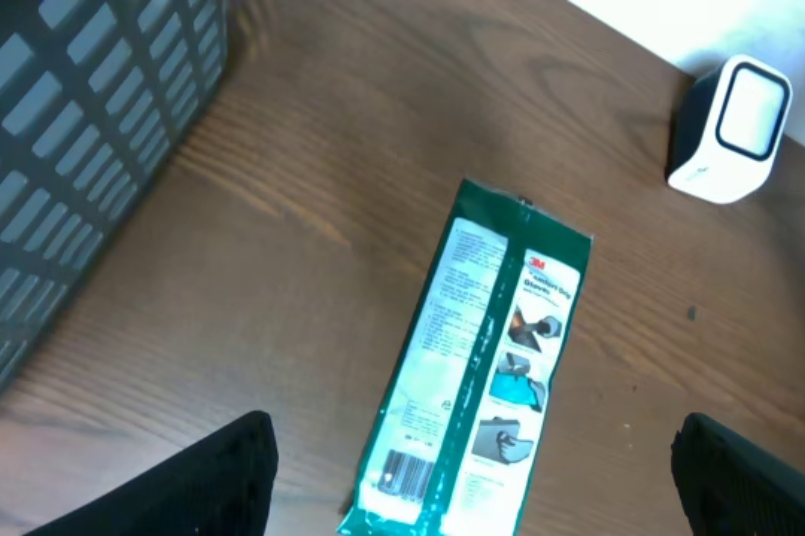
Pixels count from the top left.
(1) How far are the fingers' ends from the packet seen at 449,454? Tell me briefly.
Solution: Distance from the fingertips to the packet seen at 449,454: 299mm.
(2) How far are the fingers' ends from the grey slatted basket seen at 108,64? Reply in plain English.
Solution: Distance from the fingertips to the grey slatted basket seen at 108,64: 229mm.
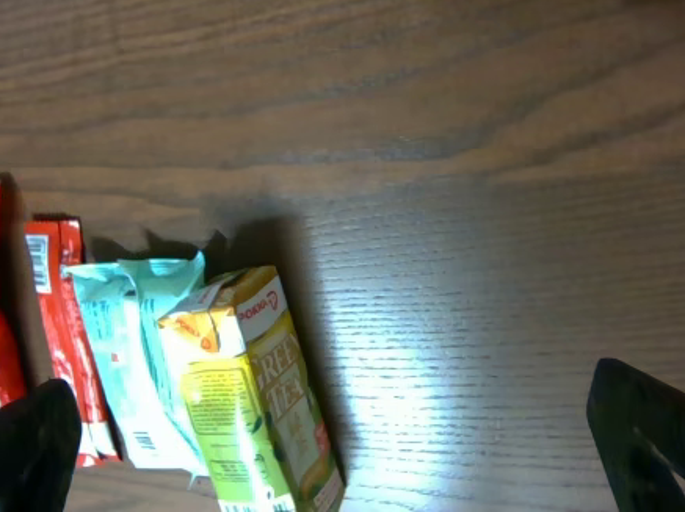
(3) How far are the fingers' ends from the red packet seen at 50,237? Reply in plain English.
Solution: Distance from the fingertips to the red packet seen at 50,237: 240mm.
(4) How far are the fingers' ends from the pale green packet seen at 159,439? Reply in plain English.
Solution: Distance from the fingertips to the pale green packet seen at 159,439: 210mm.
